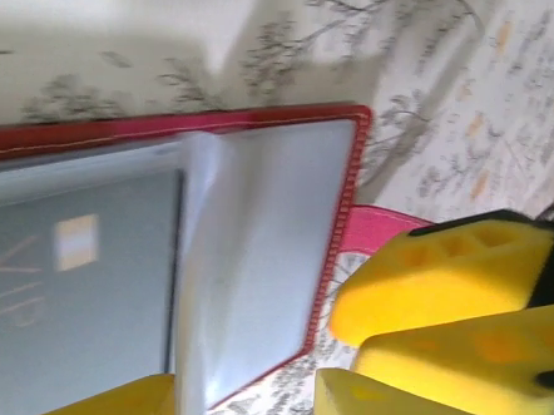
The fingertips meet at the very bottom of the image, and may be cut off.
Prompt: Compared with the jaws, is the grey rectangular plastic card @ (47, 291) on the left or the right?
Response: left

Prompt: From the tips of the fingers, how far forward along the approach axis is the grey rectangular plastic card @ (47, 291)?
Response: roughly 0.5 inches

